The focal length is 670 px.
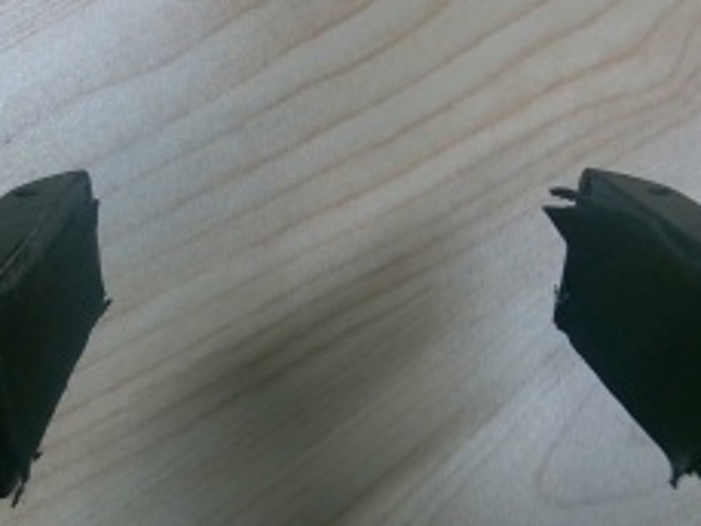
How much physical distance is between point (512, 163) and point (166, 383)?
8.1cm

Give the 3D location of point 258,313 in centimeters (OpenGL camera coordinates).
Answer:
(-1.8, -1.0, -13.0)

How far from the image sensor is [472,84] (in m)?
0.138

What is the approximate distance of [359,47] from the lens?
136mm

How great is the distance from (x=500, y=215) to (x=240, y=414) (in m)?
0.064

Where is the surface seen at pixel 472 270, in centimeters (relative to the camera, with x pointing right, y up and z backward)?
(2.4, -0.1, -13.4)

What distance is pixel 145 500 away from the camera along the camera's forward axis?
125 millimetres

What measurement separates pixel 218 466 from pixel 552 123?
0.312ft

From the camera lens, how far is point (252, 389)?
0.129 meters

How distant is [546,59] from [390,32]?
0.107ft

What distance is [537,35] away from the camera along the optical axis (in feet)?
0.458

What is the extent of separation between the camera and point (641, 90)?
141 millimetres

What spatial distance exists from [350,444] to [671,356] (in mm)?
64

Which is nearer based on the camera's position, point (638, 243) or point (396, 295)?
point (638, 243)

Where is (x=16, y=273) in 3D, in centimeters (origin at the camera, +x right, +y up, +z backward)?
(-3.9, -0.1, -7.4)

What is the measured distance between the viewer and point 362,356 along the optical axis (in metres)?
0.131

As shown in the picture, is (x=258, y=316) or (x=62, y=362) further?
(x=258, y=316)

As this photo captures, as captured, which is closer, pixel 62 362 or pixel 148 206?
pixel 62 362

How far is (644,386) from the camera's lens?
0.296ft

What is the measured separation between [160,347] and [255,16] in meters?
0.070

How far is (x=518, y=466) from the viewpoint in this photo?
0.132m
